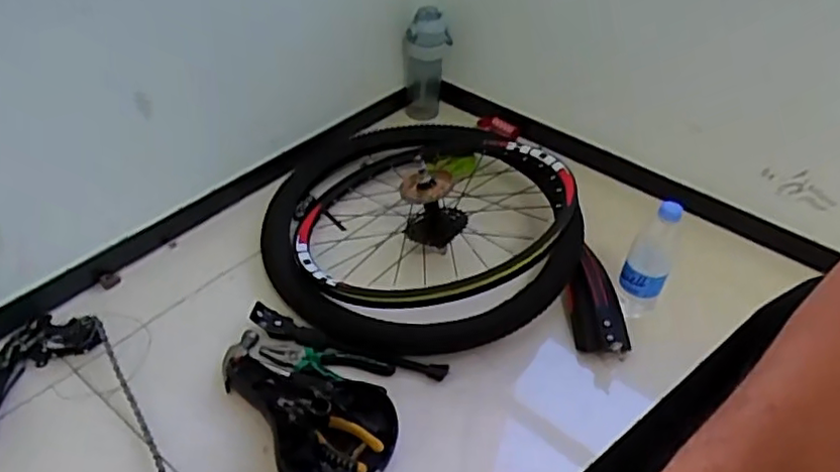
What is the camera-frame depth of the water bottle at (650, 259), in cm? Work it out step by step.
Edge pixels: (675, 202), (625, 316)
Actual span parallel to the image plane ≈ 19.3 cm
Span in pixels = √((675 − 625)² + (316 − 202)²) = 124 px
Focal length ≈ 650 px
Distance = focal length × actual span / span in pixels = 650 × 19.3 / 124 = 101.2 cm
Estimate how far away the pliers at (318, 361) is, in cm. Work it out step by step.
Edge pixels: (257, 351), (392, 375)
Actual span parallel to the image plane ≈ 18.9 cm
Span in pixels = √((392 − 257)² + (375 − 351)²) = 137 px
Distance = focal length × actual span / span in pixels = 650 × 18.9 / 137 = 89.7 cm
